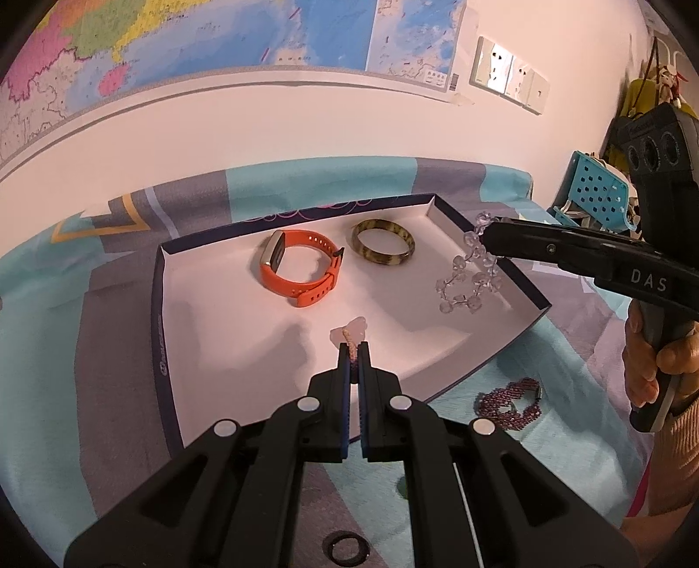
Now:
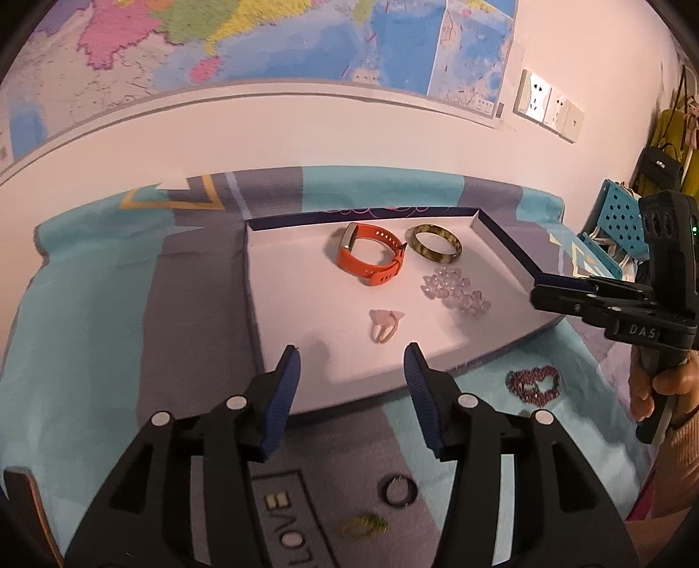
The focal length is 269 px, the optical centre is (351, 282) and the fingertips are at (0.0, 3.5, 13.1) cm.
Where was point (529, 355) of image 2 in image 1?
[502, 369]
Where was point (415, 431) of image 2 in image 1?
[360, 482]
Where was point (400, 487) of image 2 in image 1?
[348, 545]
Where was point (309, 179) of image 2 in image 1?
[235, 182]
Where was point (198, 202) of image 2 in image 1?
[122, 226]
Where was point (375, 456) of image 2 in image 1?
[316, 515]
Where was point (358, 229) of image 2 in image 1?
[285, 237]
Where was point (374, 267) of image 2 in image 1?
[301, 285]
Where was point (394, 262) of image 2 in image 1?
[327, 275]
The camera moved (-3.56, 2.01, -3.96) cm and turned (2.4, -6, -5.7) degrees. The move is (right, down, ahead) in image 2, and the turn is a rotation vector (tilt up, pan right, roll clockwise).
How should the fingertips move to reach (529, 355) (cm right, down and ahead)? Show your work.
Match in image 1: (502, 369)
Lens distortion: noticeable, but triangulation still works here
Without the rotation = (502, 369) rotated by (-2.4, 6, 5.7) degrees = (533, 405)
Shift in y = 405 − 355 = 50 px
Pixels from centre = 405 − 282 = 123 px
Depth = (focal length × move down − pixels from centre × move ahead) ÷ shift = (269 × 2.01 − 123 × (-3.96)) ÷ 50 = (540.69 − (-487.08)) ÷ 50 = 1027.77 ÷ 50 = 20.6 cm
Right of the camera ≈ 16.8 cm
Down from the camera ≈ 6.9 cm
From the fingertips = (right, down, depth) − fingertips = (16.8, 6.9, 20.6) − (0.0, 3.5, 13.1) = (16.8, 3.4, 7.5) cm
Between the fingers? no
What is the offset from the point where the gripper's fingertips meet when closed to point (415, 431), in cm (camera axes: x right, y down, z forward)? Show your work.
Match in image 1: (360, 482)
Lens distortion: too large to triangulate
Depth ≈ 15.3 cm
Right of the camera ≈ 4.2 cm
Down from the camera ≈ 9.7 cm
From the fingertips = (right, down, depth) − fingertips = (4.2, 9.7, 15.3) − (0.0, 3.5, 13.1) = (4.2, 6.2, 2.2) cm
Between the fingers? no
